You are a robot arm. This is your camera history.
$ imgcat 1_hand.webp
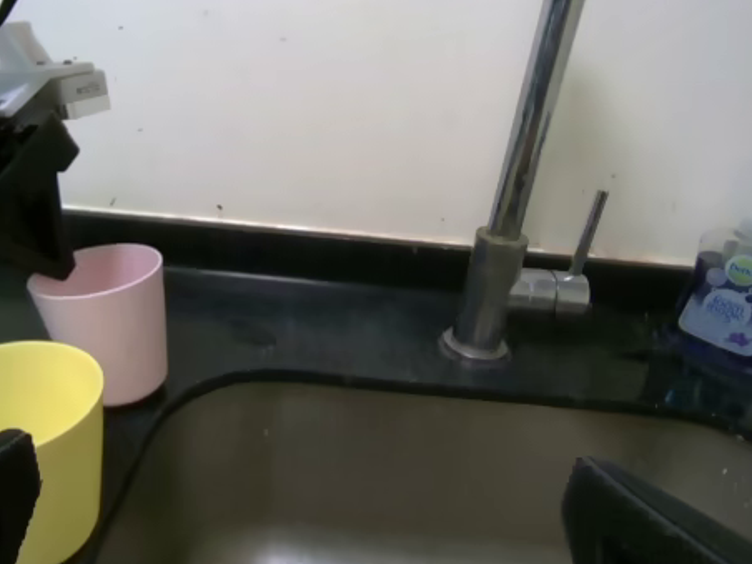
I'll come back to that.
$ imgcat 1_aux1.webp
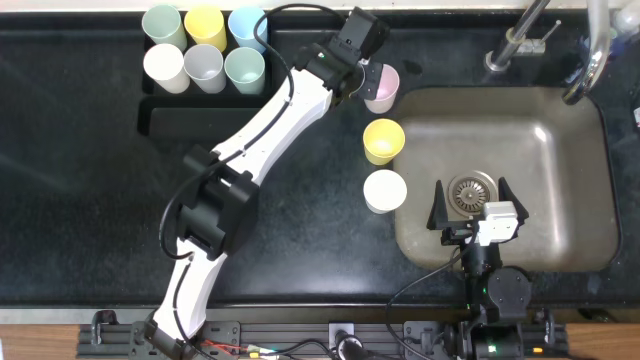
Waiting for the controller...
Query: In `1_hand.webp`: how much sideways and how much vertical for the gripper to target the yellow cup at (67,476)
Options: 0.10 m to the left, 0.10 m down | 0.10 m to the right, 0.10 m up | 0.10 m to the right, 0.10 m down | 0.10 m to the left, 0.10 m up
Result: 0.10 m to the left, 0.10 m down
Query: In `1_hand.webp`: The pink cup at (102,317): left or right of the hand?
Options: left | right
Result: left
